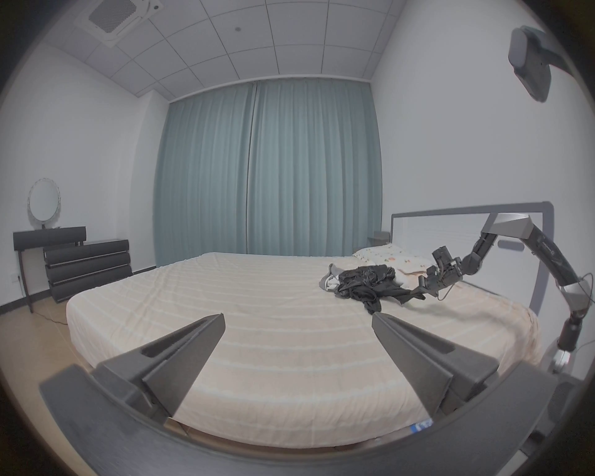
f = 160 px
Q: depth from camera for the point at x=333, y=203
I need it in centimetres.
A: ~191.1 cm
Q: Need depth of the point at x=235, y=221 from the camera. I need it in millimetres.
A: ~1966 mm
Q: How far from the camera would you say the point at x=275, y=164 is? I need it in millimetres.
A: ~1893 mm
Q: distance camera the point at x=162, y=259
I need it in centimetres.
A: ~209.0 cm
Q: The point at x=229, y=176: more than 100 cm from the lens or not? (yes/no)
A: yes
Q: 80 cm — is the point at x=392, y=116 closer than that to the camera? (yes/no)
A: no
